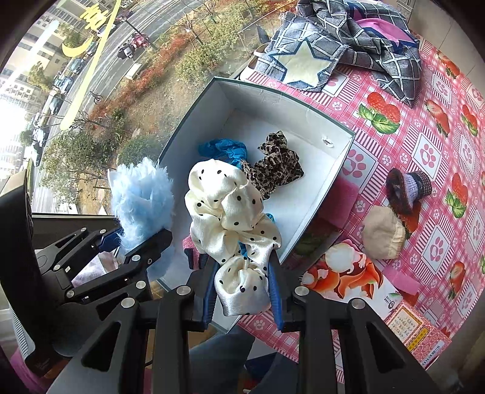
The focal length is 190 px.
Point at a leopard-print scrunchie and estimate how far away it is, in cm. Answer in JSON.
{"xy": [279, 167], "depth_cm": 24.5}
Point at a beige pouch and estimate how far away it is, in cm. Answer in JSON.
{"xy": [383, 232], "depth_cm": 20.7}
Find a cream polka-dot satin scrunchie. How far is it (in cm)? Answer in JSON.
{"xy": [230, 206], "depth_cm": 9.2}
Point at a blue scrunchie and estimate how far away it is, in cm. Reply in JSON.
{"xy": [224, 149], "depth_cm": 26.7}
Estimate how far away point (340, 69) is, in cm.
25.6
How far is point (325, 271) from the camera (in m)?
0.200
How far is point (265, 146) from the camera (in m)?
0.240
